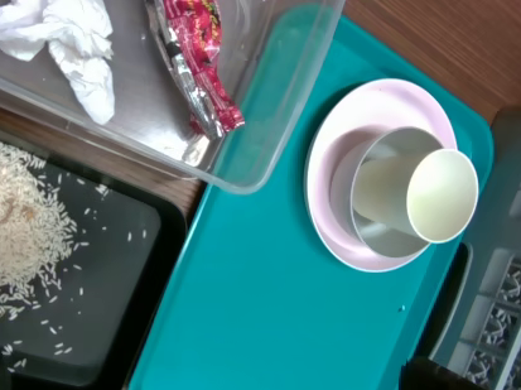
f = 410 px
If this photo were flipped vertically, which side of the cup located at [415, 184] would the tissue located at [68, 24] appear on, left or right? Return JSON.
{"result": "left"}
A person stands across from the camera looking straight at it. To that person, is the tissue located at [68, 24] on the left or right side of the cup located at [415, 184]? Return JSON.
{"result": "right"}
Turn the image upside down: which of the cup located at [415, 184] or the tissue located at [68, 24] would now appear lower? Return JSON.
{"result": "the tissue"}
